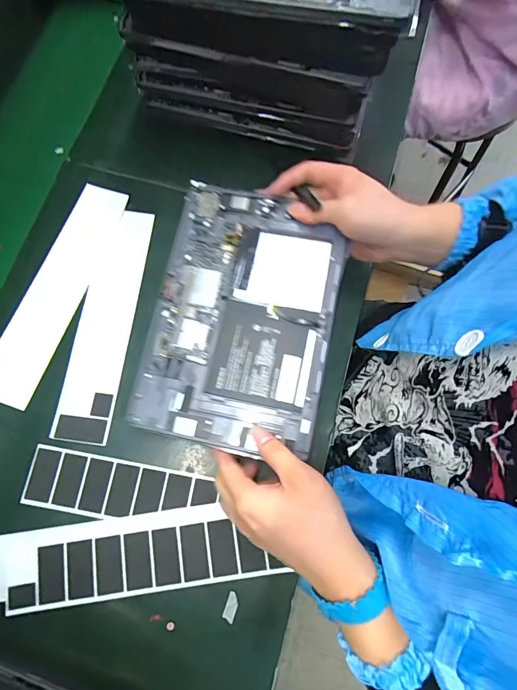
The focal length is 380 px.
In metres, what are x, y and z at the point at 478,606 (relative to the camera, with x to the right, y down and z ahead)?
(0.117, 0.140, 0.200)

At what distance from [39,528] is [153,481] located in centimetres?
11.6

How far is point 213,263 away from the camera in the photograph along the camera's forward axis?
0.383 meters

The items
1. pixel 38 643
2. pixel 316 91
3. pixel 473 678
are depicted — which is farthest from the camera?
pixel 316 91

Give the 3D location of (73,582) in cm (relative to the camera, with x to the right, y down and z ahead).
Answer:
(-17.3, 22.3, 33.6)

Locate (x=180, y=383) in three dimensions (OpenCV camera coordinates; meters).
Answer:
(-0.073, 0.037, 0.349)

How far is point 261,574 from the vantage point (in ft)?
1.130

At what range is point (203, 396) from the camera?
347mm

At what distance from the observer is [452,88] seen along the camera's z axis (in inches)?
29.83

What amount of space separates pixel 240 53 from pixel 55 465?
436 millimetres

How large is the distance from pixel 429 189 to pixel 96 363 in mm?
1447

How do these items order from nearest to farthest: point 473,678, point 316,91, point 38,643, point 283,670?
1. point 473,678
2. point 38,643
3. point 316,91
4. point 283,670

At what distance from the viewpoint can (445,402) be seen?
0.271 metres

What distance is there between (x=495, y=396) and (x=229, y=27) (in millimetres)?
367

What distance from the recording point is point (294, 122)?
0.444m

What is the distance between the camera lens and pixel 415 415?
0.310 meters

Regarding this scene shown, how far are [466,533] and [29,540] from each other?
369mm

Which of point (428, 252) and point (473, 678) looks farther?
point (428, 252)

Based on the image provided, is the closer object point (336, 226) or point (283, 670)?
point (336, 226)

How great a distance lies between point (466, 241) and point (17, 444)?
0.481 m

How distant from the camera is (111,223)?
0.438 metres

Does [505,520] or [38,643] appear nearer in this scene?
[505,520]

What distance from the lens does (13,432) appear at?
0.370m
